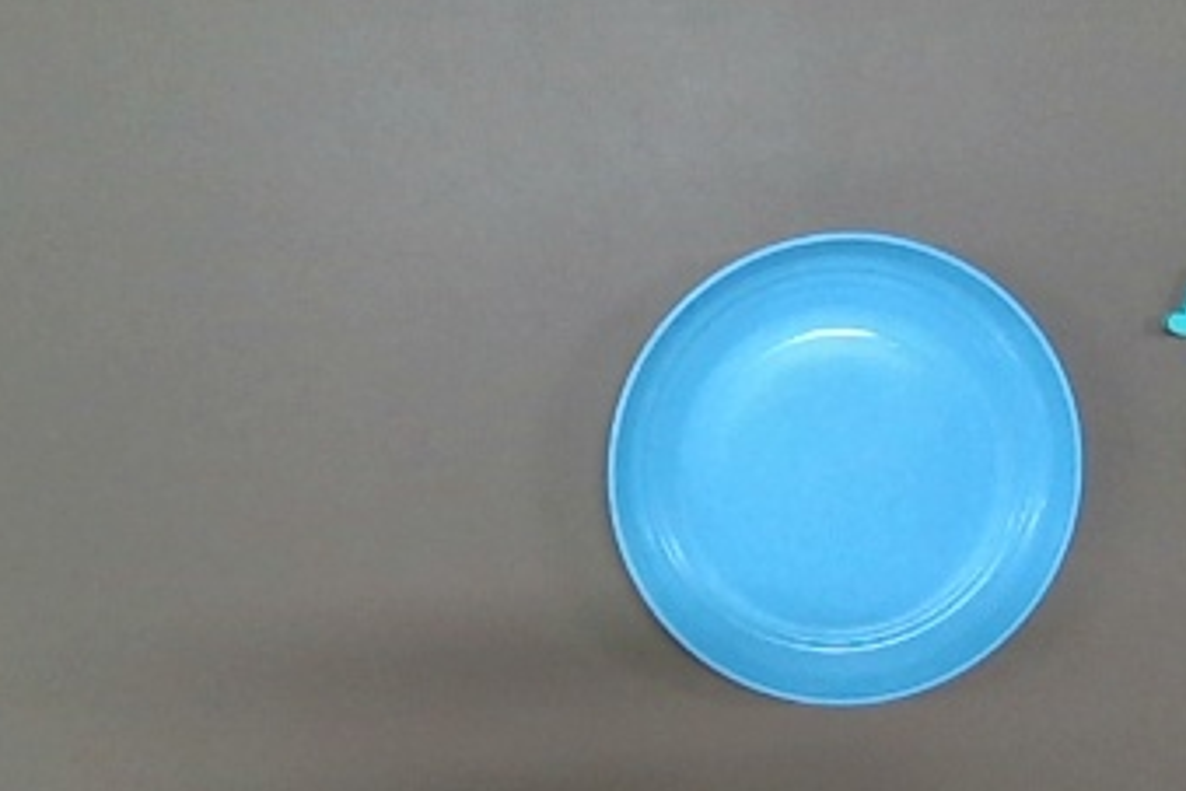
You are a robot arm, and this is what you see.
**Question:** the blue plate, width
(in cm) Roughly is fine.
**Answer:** 20 cm

